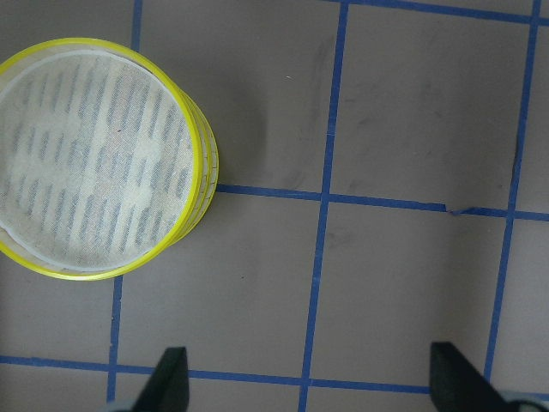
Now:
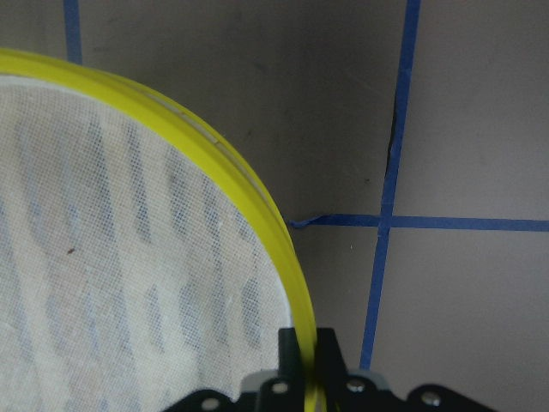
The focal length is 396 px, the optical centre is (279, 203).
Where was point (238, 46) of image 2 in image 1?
[426, 102]
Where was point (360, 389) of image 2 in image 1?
on the gripper
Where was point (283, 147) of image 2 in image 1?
[449, 162]
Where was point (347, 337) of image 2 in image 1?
[484, 298]
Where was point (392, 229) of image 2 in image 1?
[515, 220]
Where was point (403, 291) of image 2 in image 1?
[522, 264]
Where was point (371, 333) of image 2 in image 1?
[500, 295]
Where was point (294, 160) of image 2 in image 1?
[455, 170]
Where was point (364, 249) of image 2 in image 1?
[497, 232]
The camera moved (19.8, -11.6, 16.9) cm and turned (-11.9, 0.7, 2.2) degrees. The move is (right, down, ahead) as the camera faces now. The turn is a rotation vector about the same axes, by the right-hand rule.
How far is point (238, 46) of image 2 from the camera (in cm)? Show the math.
In image 1: (426, 102)
Lens distortion: small
With the camera's turn undone = (426, 102) rotated by (11.9, -0.7, -2.2) degrees = (426, 3)
Parallax in x = 426 - 238 = 188 px
Pixels from centre = 426 - 279 = 147 px
Depth = (focal length * move right - pixels from centre * move ahead) / parallax = (396 * 19.8 - 147 * 16.9) / 188 = (7840.8 - 2484.3) / 188 = 5356.5 / 188 = 28.5 cm
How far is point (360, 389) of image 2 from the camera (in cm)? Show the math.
In image 1: it moves with the camera, so can't triangulate
Estimated depth ~ 11.1 cm
